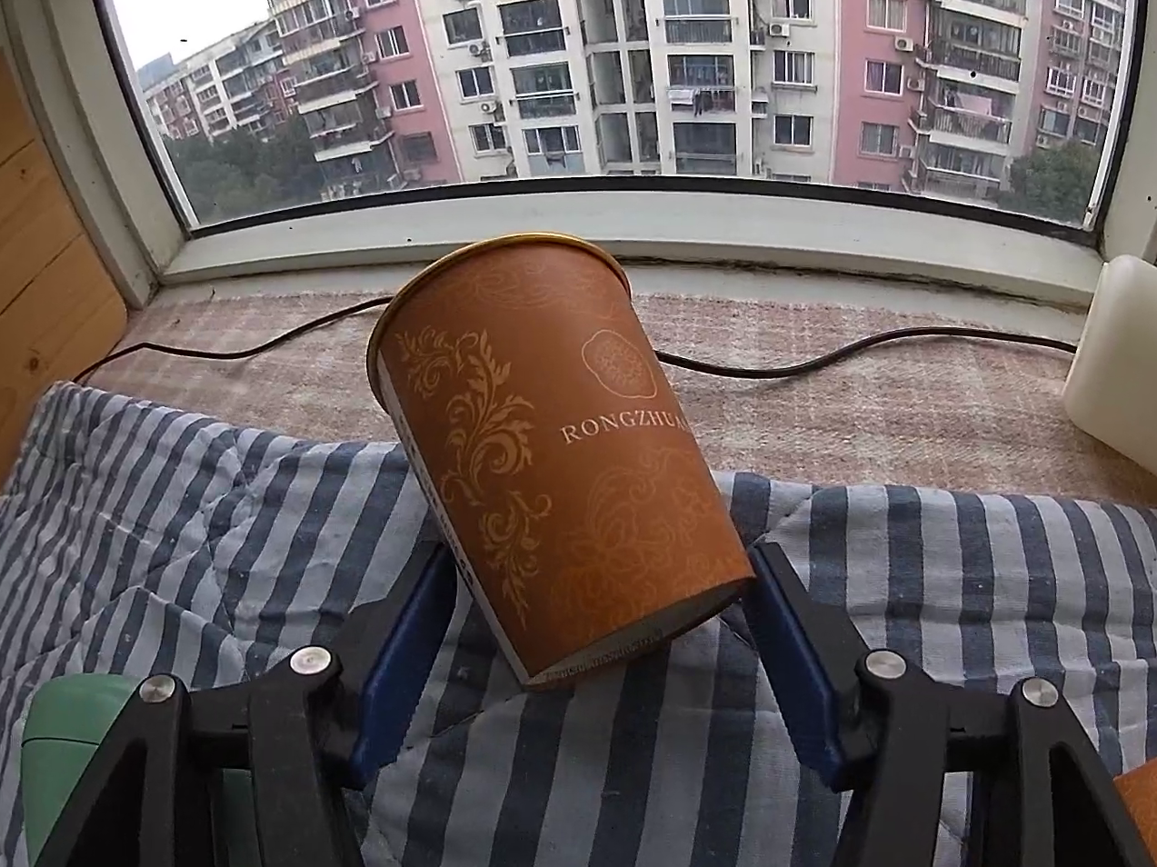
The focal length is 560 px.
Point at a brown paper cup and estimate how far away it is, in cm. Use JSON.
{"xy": [514, 371], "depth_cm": 10.7}
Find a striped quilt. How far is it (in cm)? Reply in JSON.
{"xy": [641, 810], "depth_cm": 9.9}
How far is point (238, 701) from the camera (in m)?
0.067
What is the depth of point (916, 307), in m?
0.215
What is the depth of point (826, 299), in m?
0.226
